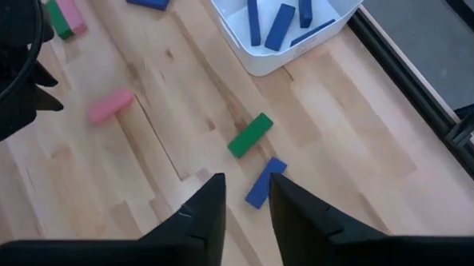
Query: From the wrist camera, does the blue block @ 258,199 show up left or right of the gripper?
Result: right
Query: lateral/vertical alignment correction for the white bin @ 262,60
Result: right 3.6 centimetres; up 3.6 centimetres
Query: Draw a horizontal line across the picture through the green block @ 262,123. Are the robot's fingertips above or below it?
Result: below
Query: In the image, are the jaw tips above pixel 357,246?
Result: yes
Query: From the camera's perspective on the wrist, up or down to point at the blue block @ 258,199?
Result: down
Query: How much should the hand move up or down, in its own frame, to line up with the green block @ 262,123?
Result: down 5.4 centimetres
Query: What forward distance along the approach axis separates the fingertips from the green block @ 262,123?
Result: roughly 27.5 centimetres
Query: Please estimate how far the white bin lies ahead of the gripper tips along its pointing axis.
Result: roughly 27.5 centimetres
